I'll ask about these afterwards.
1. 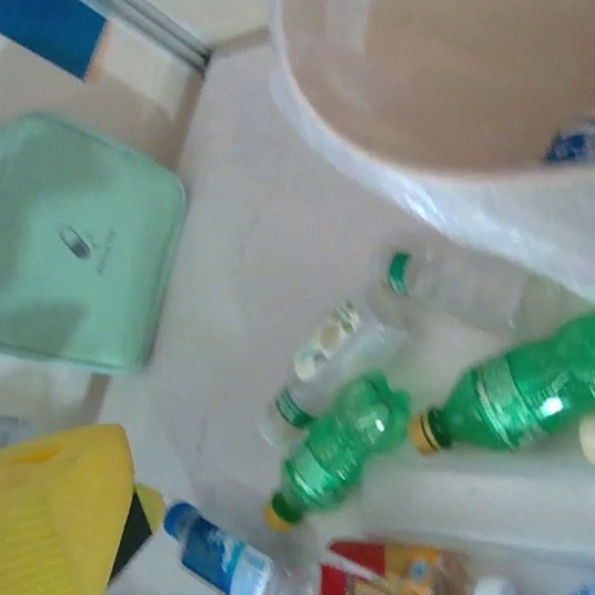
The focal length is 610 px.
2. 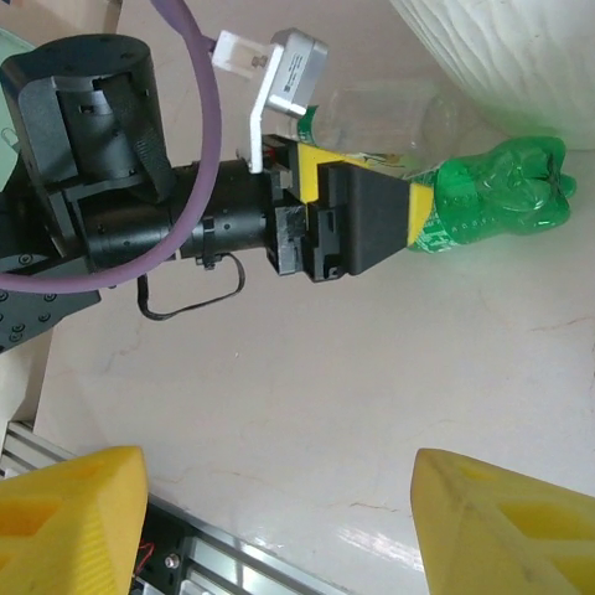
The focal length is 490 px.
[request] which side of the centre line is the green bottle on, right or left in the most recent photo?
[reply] right
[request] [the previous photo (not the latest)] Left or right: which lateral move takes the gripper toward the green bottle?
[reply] right
